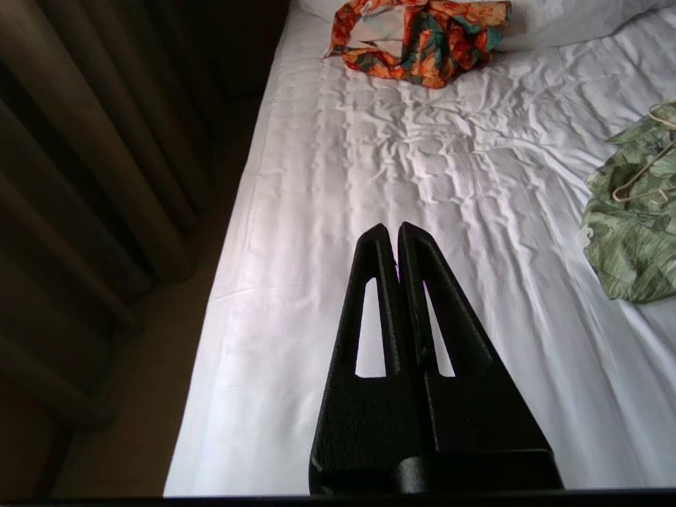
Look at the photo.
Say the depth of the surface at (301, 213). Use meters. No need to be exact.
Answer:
0.80
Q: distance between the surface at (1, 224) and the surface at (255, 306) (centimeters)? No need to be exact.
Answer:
48
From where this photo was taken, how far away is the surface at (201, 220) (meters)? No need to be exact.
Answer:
1.65
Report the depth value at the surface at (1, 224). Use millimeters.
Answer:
780
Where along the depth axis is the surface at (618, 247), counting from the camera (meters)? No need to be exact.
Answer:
0.59
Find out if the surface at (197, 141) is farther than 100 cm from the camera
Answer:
Yep.
